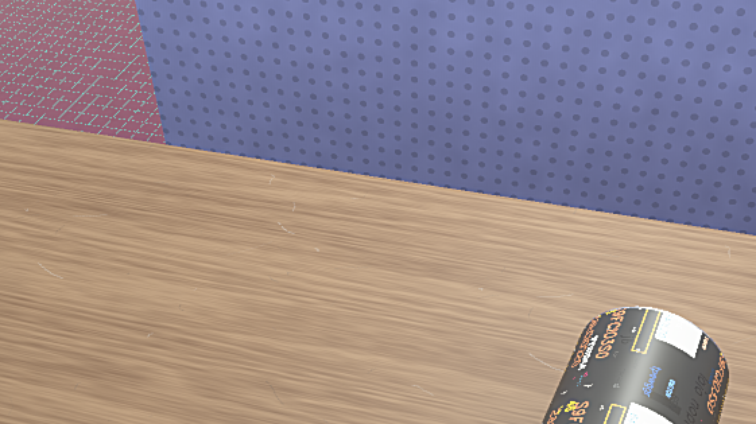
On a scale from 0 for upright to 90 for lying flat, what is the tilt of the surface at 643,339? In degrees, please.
83°

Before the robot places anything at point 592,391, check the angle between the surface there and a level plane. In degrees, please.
29°

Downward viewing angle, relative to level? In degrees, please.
38°

